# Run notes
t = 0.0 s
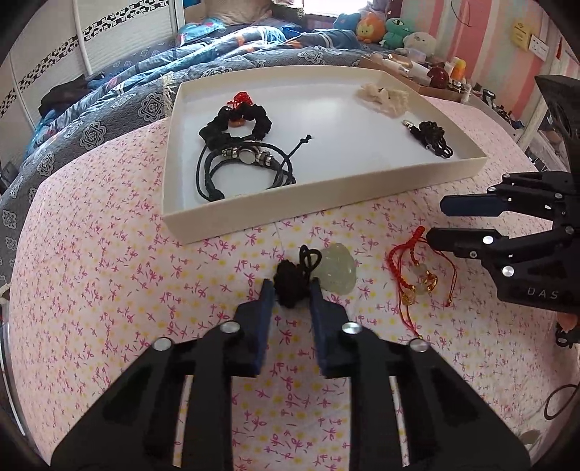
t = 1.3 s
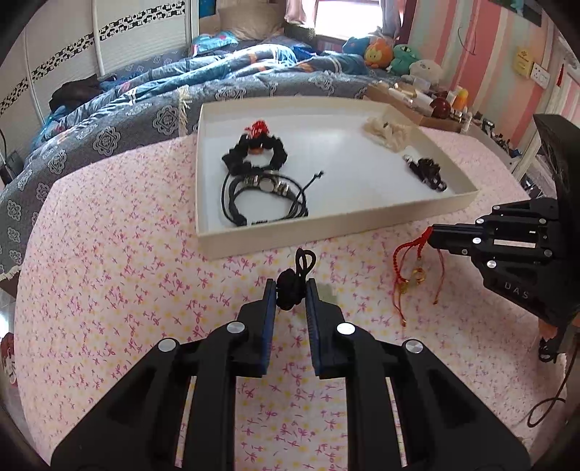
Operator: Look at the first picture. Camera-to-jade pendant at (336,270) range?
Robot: Approx. 5 inches.
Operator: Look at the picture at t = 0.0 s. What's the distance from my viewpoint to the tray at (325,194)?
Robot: Approx. 6 inches.
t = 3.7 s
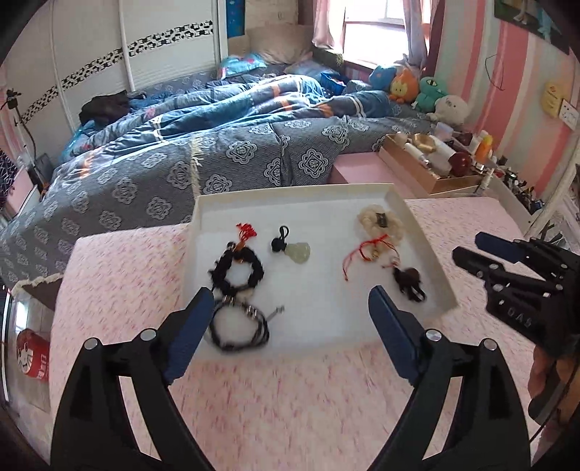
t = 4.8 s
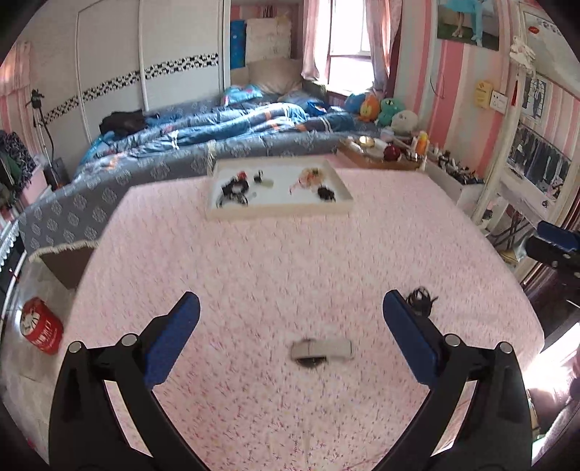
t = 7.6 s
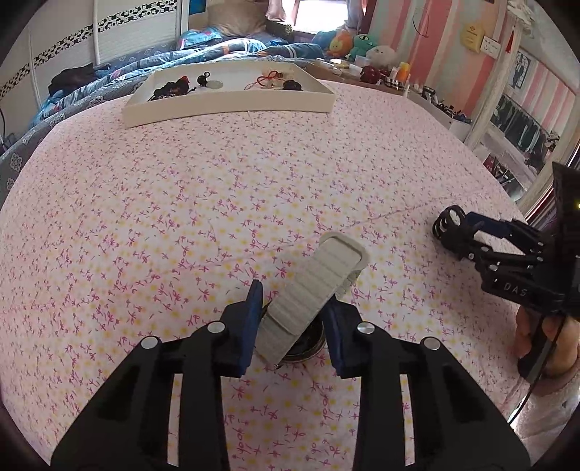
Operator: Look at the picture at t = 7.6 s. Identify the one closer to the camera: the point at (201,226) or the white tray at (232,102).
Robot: The point at (201,226).
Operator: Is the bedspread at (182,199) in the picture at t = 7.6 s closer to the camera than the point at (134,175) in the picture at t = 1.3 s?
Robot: Yes.
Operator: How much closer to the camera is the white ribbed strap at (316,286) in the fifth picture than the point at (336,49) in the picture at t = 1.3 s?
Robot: 44 inches.
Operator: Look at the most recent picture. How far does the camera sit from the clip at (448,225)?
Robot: Approx. 7 inches.
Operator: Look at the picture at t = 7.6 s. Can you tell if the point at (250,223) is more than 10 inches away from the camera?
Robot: No.
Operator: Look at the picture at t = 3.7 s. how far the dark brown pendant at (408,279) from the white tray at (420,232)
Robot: Approx. 3 inches.
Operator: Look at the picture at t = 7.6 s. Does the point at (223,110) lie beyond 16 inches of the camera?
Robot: No.
